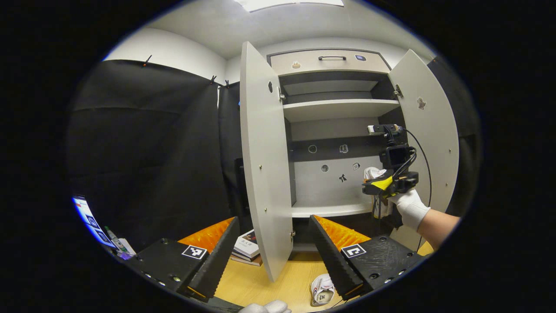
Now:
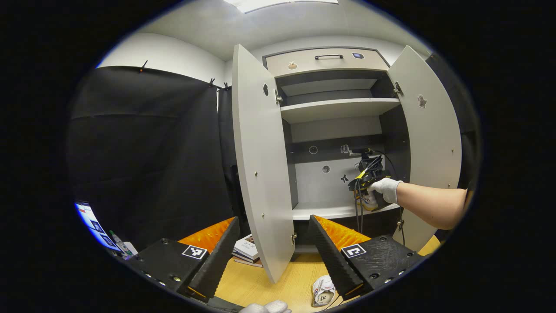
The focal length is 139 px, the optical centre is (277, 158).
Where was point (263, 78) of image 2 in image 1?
[268, 75]
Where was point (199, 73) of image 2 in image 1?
[201, 70]
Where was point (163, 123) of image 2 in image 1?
[163, 118]
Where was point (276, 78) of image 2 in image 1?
[279, 77]
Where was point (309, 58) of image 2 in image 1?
[312, 59]
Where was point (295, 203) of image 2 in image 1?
[294, 201]
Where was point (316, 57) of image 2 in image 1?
[319, 58]
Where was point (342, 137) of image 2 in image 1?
[341, 137]
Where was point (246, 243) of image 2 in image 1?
[243, 241]
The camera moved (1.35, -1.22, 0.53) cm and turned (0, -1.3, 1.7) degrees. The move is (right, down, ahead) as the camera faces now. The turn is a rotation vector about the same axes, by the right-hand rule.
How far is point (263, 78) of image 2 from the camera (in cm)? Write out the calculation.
In image 1: (268, 75)
Lens distortion: too large to triangulate
Depth ~ 34.7 cm
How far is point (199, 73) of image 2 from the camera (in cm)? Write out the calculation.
In image 1: (201, 70)
Lens distortion: too large to triangulate
Depth ~ 123.5 cm
